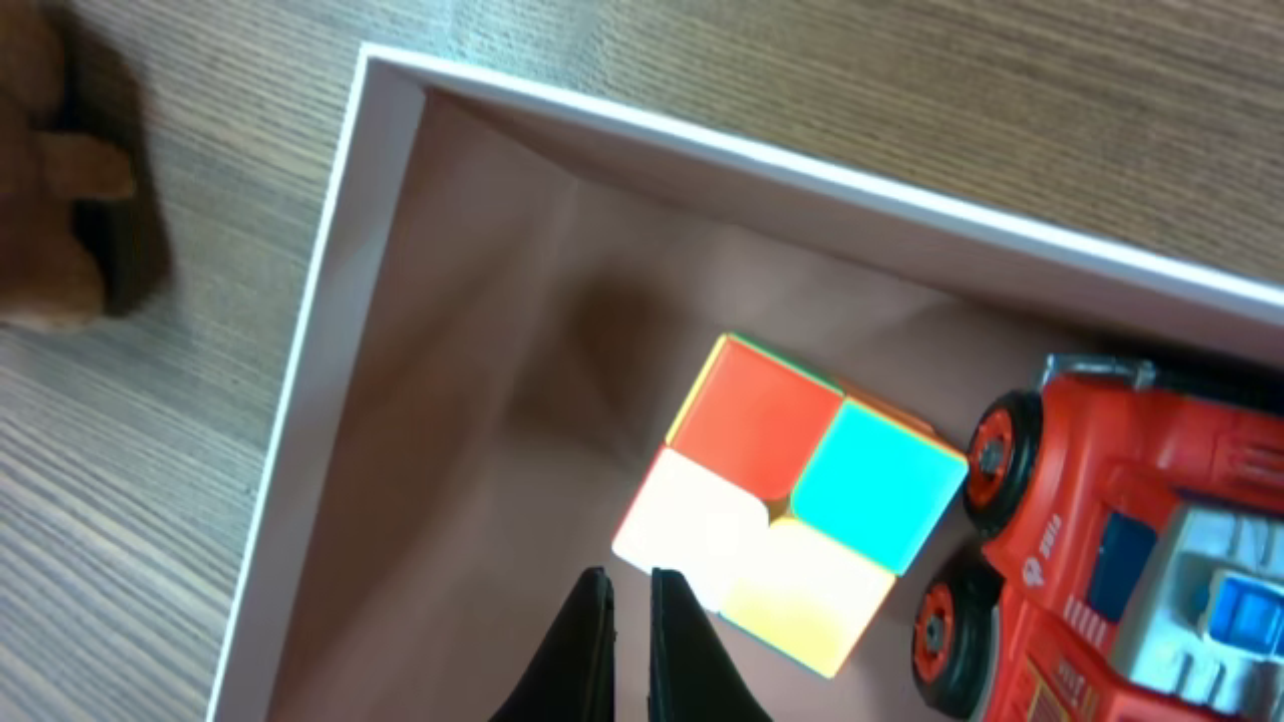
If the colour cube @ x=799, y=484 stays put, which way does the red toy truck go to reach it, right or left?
Left.
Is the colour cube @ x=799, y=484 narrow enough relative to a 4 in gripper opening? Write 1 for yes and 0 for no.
1
